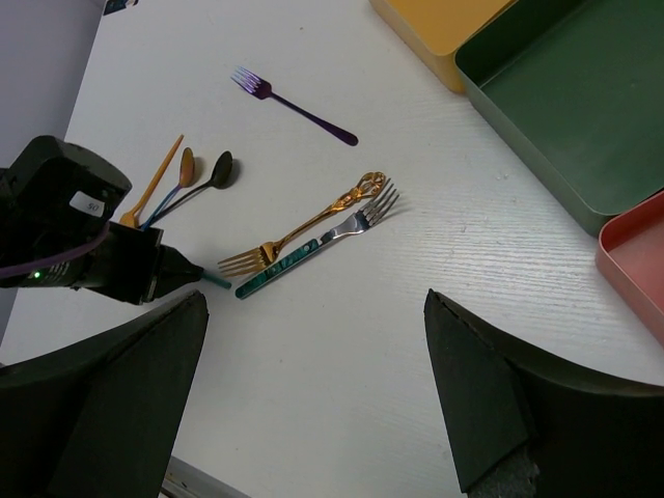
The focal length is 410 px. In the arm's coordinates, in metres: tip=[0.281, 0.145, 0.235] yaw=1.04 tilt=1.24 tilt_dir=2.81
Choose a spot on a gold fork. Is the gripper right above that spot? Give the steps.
Gold fork: at (259, 258)
Spot straight below the gripper: (455, 345)
Offset right in the image ≈ -0.203 m
Offset up in the image ≈ 0.100 m
Image right, in the arm's axes = (cos(yaw), sin(yaw)) = (cos(1.04), sin(1.04)) = (0.506, 0.862)
Image up, in the arm's axes = (-sin(yaw), cos(yaw)) = (-0.862, 0.506)
Move = offset right · image right + offset up · image up = -0.203 · (0.506, 0.862) + 0.100 · (-0.862, 0.506) = (-0.189, -0.124) m
Target = tip + move = (0.281, 0.145) + (-0.189, -0.124) = (0.092, 0.021) m
Length of the move = √((-0.189)² + (-0.124)²) = 0.226 m
Lined up (within 0.02 m)? 0.226 ≥ 0.02, so no
